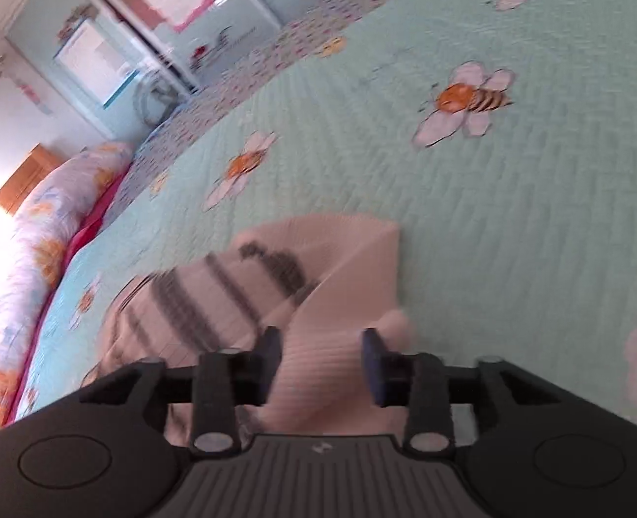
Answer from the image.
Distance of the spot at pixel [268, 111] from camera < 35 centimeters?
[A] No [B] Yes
A

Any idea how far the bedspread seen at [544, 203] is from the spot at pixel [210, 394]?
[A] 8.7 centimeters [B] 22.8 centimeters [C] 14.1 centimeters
B

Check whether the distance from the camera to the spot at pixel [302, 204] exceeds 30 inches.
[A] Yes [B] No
B

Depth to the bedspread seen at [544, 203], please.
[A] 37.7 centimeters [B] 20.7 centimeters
B

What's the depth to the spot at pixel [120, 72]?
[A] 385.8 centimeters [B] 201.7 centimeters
B

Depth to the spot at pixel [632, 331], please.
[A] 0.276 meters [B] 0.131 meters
B

